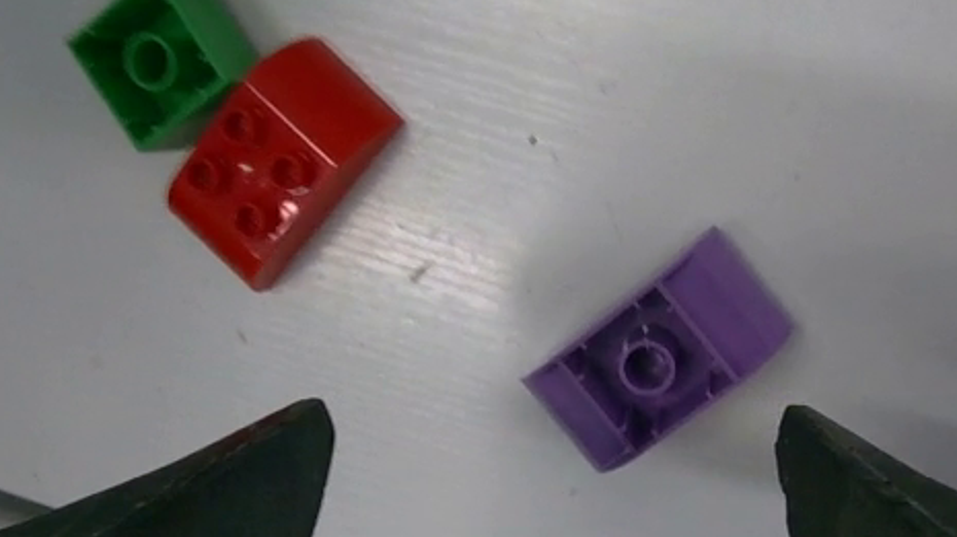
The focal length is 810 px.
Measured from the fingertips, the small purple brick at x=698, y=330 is six centimetres away.
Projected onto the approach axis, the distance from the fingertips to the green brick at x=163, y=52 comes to nine centimetres.
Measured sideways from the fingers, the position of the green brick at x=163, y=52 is ten centimetres left.
